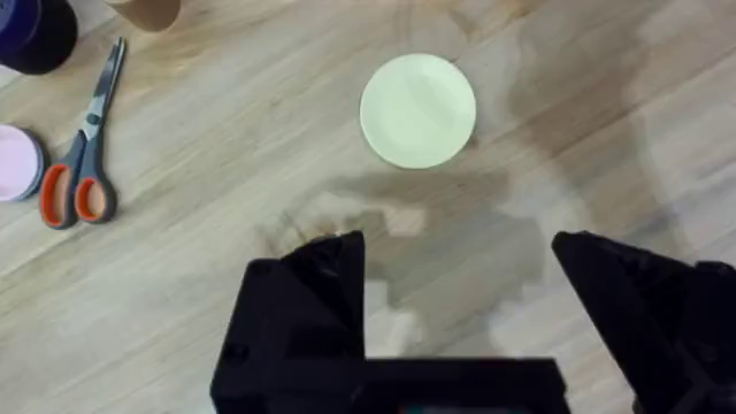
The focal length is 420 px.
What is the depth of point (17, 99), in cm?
45.5
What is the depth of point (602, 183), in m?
0.412
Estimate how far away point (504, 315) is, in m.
0.414
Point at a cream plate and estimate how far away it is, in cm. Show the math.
Pixel: (419, 112)
Edges: (359, 110), (476, 110)
Size in the image = 476 − 359 = 117 px
Actual size ≈ 11.7 cm
Distance from the camera = focal length × actual size / size in the image = 420 × 11.7 / 117 = 42.0 cm
